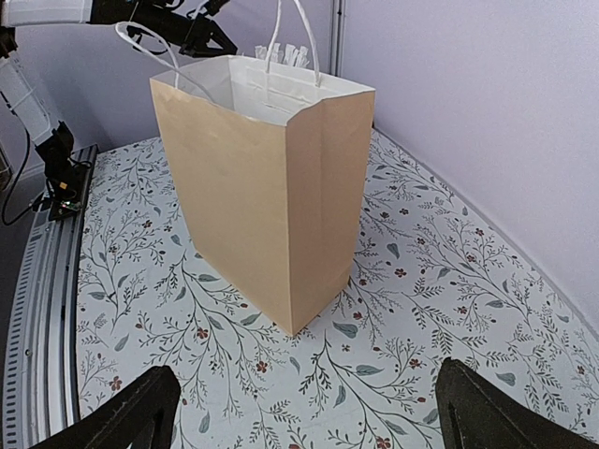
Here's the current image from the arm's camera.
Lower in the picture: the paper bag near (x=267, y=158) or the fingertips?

the fingertips

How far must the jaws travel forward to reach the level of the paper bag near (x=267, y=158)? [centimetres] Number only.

15.1

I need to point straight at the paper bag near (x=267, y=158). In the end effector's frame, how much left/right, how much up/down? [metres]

left: 0.024, then up: 0.035

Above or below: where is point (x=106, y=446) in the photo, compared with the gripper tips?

below

